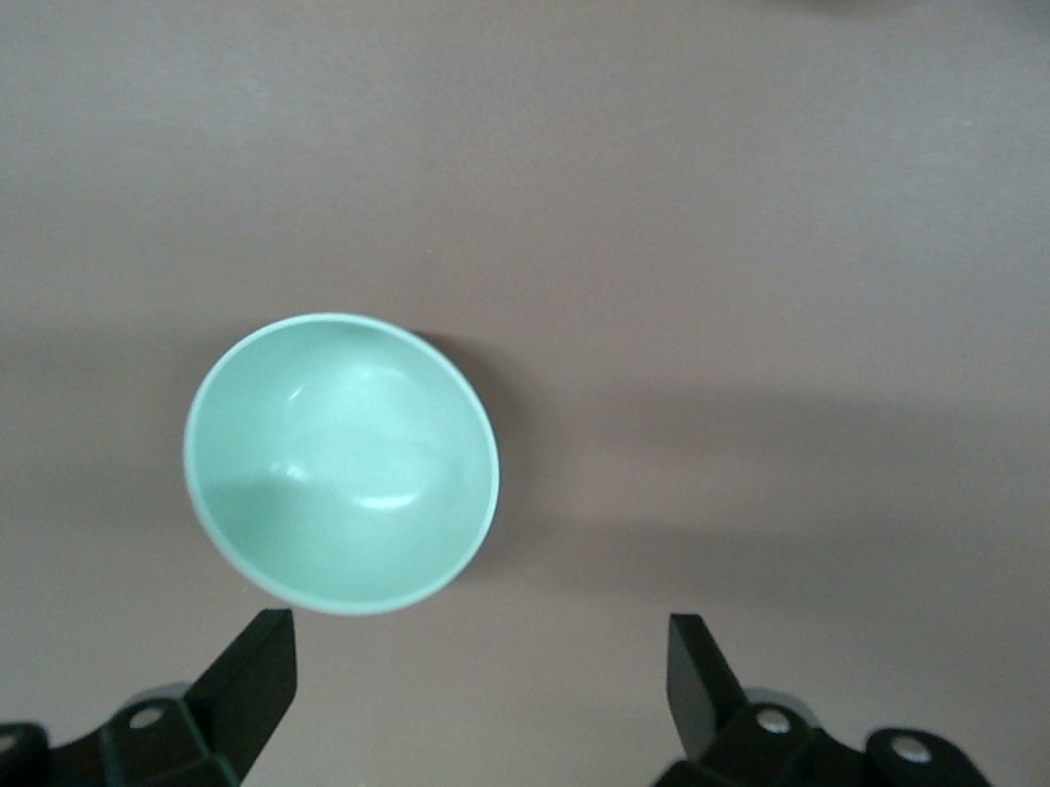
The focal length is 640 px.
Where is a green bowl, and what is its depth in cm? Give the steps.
Position in the image: (340, 458)
Opposite edges: (341, 315), (341, 612)
Size in pixels = 612 - 315 = 297 px
Physical size ~ 13.4 cm
Distance from the camera = focal length * physical size / size in pixels = 640 * 13.4 / 297 = 28.9 cm
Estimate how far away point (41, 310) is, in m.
0.310
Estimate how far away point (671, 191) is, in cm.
28.8
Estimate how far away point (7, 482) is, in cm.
33.2
